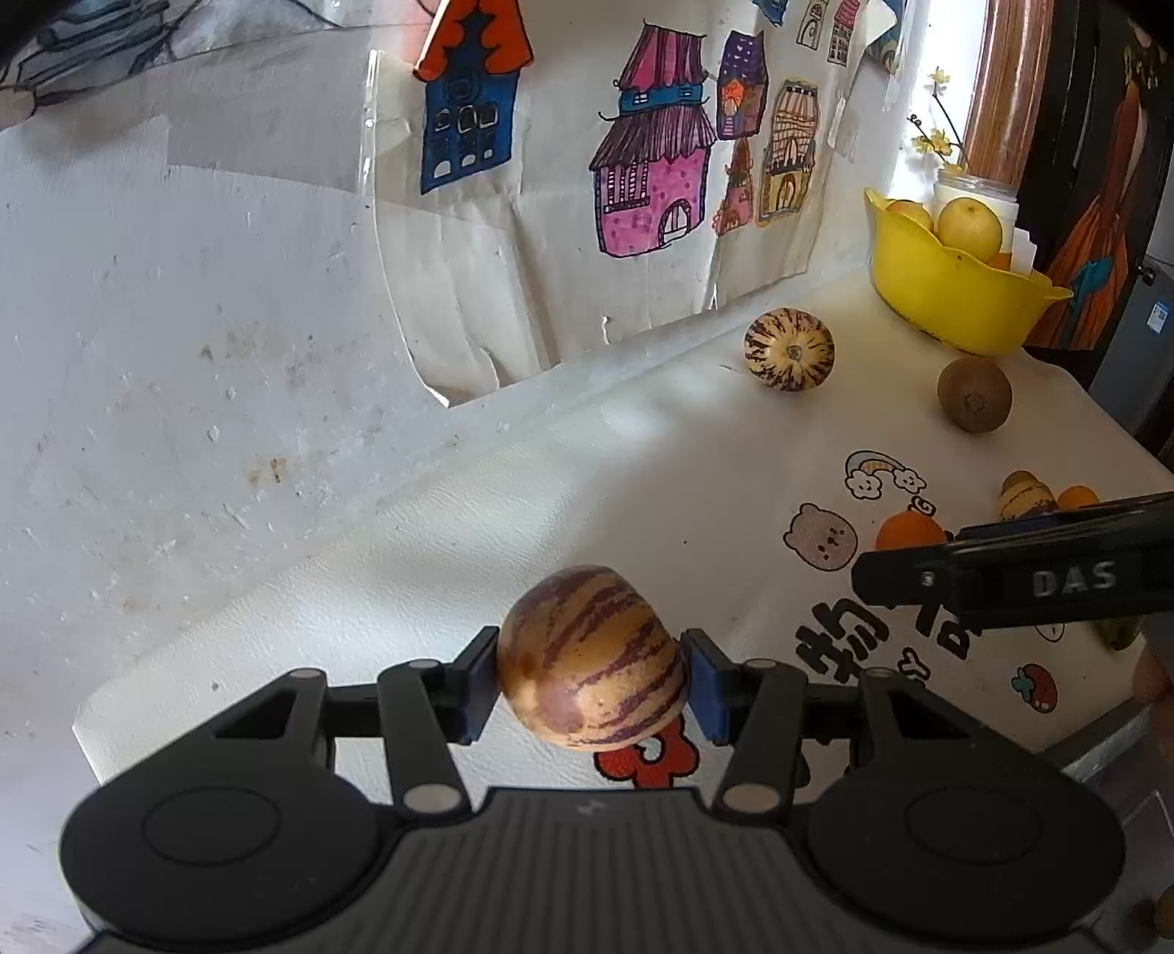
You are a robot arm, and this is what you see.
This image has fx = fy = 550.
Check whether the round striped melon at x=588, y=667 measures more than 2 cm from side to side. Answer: Yes.
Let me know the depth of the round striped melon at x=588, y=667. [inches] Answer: 4.7 in.
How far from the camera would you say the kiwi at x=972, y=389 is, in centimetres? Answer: 28.2 cm.
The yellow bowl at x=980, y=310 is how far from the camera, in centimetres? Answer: 34.4 cm.
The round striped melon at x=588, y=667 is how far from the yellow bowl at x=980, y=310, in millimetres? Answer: 442 mm.
